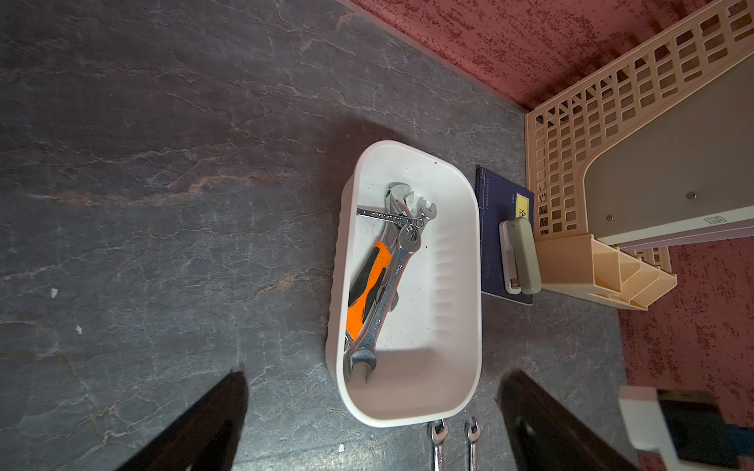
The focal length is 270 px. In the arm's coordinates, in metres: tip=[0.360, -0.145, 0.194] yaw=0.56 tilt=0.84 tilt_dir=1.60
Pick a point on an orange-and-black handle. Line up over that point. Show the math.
Orange-and-black handle: pixel (362, 295)
Going straight down, the gripper lands at: (279, 331)
Gap right in the picture ≈ 0.080 m
Gap up in the picture ≈ 0.032 m
Picture right, in the arm's axes = (cos(yaw), sin(yaw)) = (cos(0.56), sin(0.56)) = (0.847, 0.531)
Picture up, in the arm's axes = (-sin(yaw), cos(yaw)) = (-0.531, 0.847)
Move = gap right * picture right + gap up * picture up = 0.080 * (0.847, 0.531) + 0.032 * (-0.531, 0.847) = (0.051, 0.070) m
New position = tip + move = (0.360, -0.145) + (0.051, 0.070) = (0.411, -0.075) m
Length of the move = sqrt(0.051^2 + 0.070^2) = 0.087 m
Lined up before the move (within 0.02 m)? 0.087 >= 0.02, so no
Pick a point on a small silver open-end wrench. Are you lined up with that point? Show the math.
Small silver open-end wrench: pixel (438, 430)
Going straight down, the gripper lands at: (279, 331)
Gap right in the picture ≈ 0.191 m
Gap up in the picture ≈ -0.116 m
Picture right, in the arm's axes = (cos(yaw), sin(yaw)) = (cos(0.56), sin(0.56)) = (0.847, 0.531)
Picture up, in the arm's axes = (-sin(yaw), cos(yaw)) = (-0.531, 0.847)
Move = gap right * picture right + gap up * picture up = 0.191 * (0.847, 0.531) + (-0.116) * (-0.531, 0.847) = (0.223, 0.003) m
New position = tip + move = (0.360, -0.145) + (0.223, 0.003) = (0.583, -0.142) m
Length of the move = sqrt(0.223^2 + 0.003^2) = 0.223 m
Lined up (within 0.02 m)? 0.223 >= 0.02, so no
